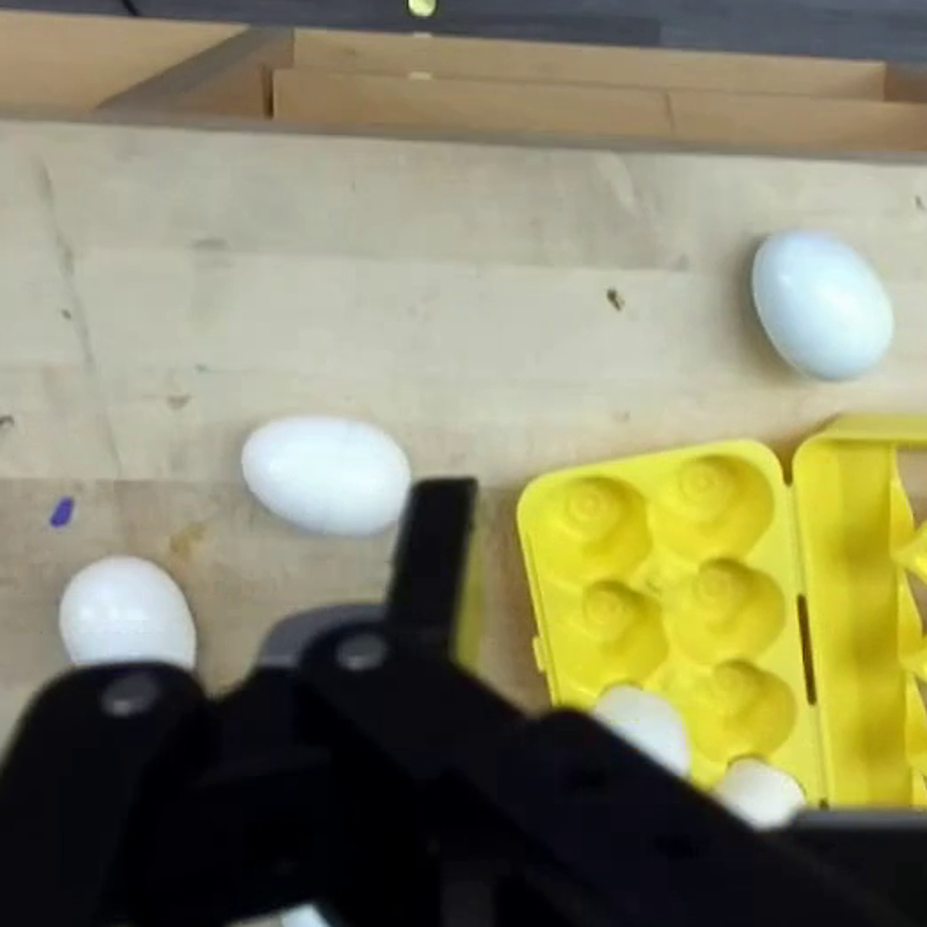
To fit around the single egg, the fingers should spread 5cm.
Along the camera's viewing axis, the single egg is 47cm out.
